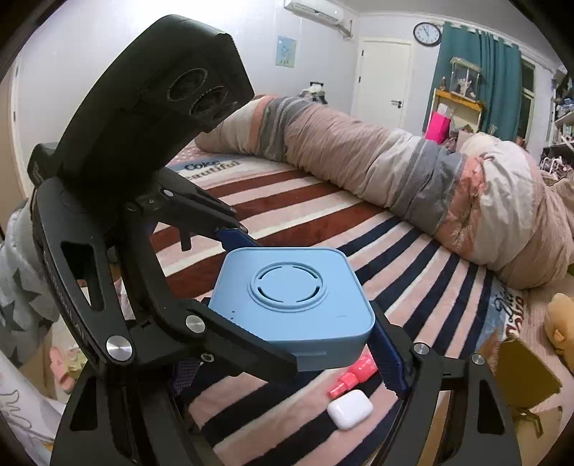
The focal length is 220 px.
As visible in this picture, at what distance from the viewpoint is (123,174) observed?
0.083m

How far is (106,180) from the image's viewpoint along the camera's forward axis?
0.243 ft

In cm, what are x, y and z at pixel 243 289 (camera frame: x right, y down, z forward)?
(-2.1, 2.2, 10.6)

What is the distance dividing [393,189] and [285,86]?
2397 mm

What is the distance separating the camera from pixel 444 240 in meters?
0.497

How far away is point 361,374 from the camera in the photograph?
0.234 m

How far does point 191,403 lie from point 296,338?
0.232m

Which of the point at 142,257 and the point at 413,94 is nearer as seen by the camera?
the point at 142,257

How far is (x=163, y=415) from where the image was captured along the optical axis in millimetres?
40

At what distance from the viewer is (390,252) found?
18.57 inches

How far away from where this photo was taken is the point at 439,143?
6.125ft

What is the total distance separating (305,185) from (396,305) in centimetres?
46.6

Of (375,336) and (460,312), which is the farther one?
(460,312)

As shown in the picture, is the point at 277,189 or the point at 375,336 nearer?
the point at 375,336

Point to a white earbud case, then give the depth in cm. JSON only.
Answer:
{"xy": [349, 408], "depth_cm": 19.9}

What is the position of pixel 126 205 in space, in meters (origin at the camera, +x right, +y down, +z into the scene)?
(-0.074, -0.018, 0.081)

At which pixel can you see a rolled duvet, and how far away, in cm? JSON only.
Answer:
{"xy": [394, 165], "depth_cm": 51.6}

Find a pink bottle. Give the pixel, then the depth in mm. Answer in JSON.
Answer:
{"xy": [353, 378], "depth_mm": 231}

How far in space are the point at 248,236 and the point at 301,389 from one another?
0.685ft

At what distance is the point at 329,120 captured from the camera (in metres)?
0.623
